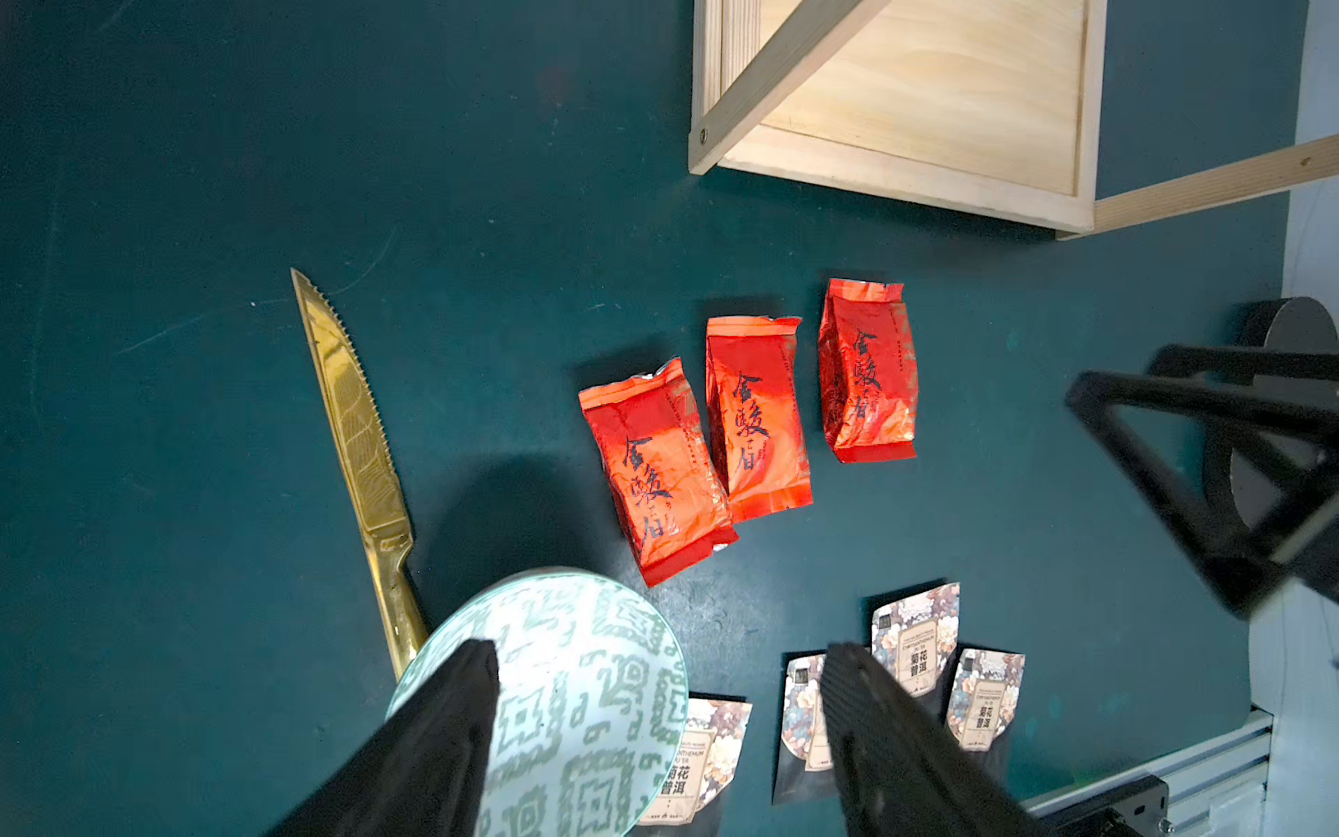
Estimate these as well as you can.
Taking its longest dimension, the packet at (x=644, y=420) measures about 92 mm.
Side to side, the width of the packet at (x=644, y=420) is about 50 mm.
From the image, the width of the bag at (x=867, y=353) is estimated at 57 mm.
